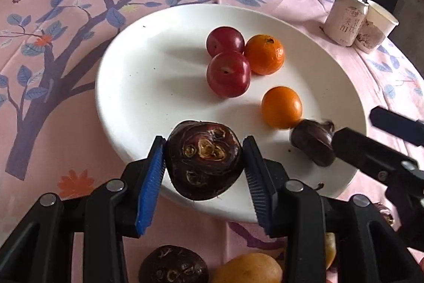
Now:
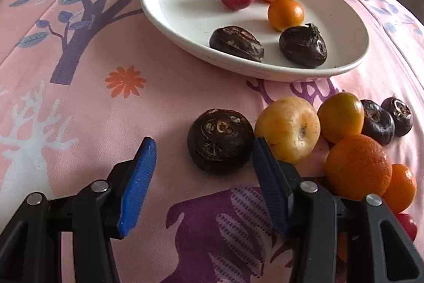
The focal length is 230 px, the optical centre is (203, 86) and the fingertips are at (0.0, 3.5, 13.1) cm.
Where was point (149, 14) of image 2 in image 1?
[99, 104]
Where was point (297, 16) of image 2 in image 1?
[296, 113]
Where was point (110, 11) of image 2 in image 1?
[70, 77]
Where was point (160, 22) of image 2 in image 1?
[108, 123]
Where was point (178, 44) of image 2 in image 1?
[124, 161]
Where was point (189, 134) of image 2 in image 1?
[140, 273]
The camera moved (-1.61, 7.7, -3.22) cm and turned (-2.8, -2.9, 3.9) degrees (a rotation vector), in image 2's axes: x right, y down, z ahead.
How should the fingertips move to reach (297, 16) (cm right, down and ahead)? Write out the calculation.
Same point in image 1: (296, 113)
Lens distortion: too large to triangulate
Depth ≈ 21.5 cm
Right of the camera ≈ 9.7 cm
Down from the camera ≈ -7.2 cm
From the fingertips = (right, down, depth) - fingertips = (9.7, -7.2, 21.5) - (0.0, 3.5, 13.1) = (9.7, -10.7, 8.4) cm
Between the fingers? no
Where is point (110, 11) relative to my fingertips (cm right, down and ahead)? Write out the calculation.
Same point in image 1: (70, 77)
Lens distortion: too large to triangulate
Depth ≈ 24.3 cm
Right of the camera ≈ -10.9 cm
Down from the camera ≈ -8.8 cm
From the fingertips = (right, down, depth) - fingertips = (-10.9, -8.8, 24.3) - (0.0, 3.5, 13.1) = (-10.9, -12.3, 11.2) cm
Between the fingers? no
